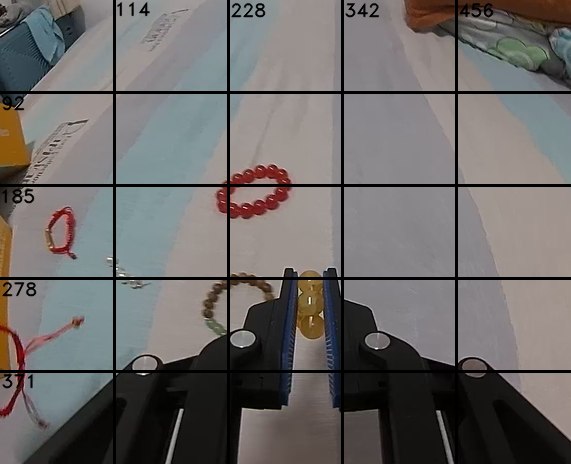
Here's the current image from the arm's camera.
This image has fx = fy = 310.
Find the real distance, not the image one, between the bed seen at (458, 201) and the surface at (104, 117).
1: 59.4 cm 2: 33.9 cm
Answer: 1
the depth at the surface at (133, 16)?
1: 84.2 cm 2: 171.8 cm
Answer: 1
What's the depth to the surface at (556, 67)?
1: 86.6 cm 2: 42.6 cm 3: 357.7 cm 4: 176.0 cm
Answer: 2
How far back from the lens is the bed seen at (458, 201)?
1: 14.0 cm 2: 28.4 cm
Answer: 2
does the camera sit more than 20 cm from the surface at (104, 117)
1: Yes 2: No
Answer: 1
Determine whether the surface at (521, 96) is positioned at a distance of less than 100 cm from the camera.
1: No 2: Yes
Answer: 2
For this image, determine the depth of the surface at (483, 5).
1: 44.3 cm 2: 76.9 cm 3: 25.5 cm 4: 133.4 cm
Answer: 1
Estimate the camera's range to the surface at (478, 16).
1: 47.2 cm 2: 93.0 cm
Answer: 1
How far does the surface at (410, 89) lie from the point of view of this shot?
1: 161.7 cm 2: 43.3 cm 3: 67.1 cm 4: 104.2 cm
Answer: 2
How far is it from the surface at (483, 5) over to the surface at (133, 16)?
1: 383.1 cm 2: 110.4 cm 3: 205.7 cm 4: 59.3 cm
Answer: 2
